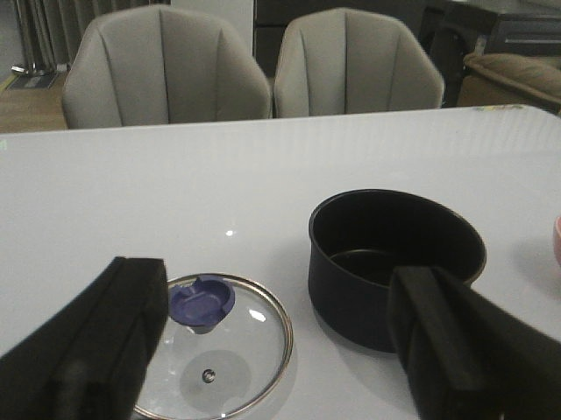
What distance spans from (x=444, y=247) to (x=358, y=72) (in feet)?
2.772

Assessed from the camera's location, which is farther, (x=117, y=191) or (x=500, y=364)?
(x=117, y=191)

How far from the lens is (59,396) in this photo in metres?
0.069

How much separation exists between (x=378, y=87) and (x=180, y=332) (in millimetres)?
981

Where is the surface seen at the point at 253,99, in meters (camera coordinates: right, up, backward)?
(-0.068, 0.232, -1.073)

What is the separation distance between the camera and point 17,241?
0.541 metres

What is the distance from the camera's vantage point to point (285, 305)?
0.463m

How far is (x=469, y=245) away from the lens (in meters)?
0.435

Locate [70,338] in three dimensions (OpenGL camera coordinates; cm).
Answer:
(-3.7, -2.6, -7.7)

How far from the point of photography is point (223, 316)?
1.233ft

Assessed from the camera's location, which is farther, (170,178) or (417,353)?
(170,178)

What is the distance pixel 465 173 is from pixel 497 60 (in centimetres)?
123.5

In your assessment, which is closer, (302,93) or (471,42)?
(302,93)

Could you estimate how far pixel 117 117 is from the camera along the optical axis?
104.5cm

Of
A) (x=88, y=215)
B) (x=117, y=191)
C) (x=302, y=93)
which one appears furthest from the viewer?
(x=302, y=93)

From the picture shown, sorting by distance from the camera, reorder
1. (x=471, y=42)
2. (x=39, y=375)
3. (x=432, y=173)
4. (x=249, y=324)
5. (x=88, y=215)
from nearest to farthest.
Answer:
(x=39, y=375) → (x=249, y=324) → (x=88, y=215) → (x=432, y=173) → (x=471, y=42)

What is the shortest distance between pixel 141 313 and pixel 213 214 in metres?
0.525

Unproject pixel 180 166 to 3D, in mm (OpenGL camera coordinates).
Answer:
(-170, 44, -730)

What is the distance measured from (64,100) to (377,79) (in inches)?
31.36

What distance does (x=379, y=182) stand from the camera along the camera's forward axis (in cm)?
71.3

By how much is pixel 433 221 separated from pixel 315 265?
0.497ft

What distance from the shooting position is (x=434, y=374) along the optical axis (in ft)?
0.267

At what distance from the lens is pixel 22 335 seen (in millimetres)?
422
